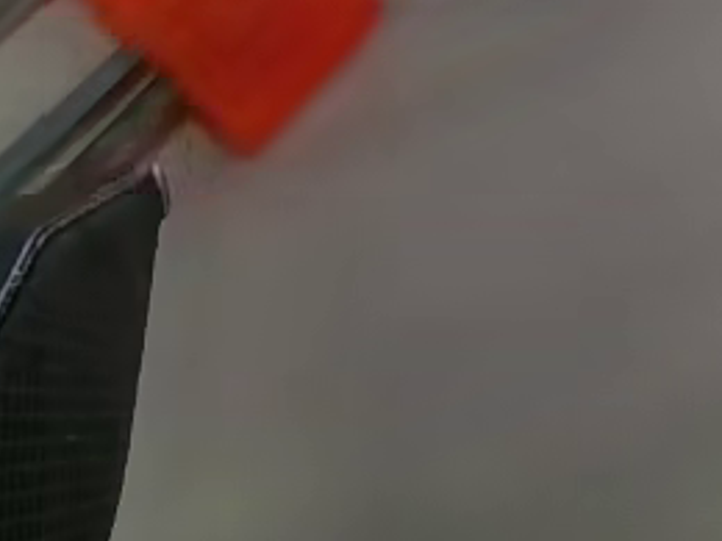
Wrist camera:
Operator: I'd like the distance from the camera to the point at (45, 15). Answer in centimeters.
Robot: It's about 15.5 cm away.
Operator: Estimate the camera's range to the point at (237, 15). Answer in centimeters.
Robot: 14.9 cm or so.
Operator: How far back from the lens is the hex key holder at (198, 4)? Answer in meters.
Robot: Estimated at 0.149 m.
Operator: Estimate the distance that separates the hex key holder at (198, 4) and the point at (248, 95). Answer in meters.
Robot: About 0.016 m.
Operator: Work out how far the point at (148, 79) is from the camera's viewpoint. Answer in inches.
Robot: Maybe 5.9 in.
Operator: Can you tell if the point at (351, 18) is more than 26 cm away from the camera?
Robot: no
